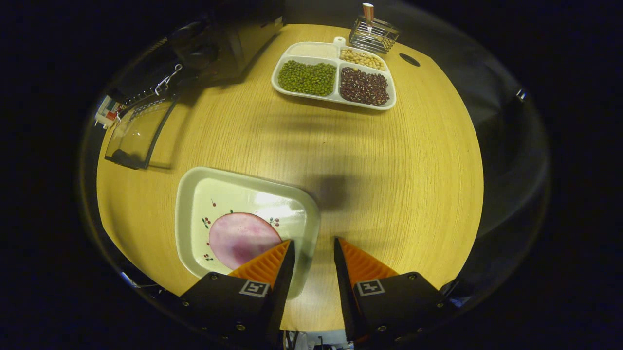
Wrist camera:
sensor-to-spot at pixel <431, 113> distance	20.0 centimeters
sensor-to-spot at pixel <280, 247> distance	13.5 centimeters
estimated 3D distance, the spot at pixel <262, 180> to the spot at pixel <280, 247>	8.0 centimeters
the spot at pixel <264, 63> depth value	19.3 centimeters
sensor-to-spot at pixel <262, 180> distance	16.0 centimeters
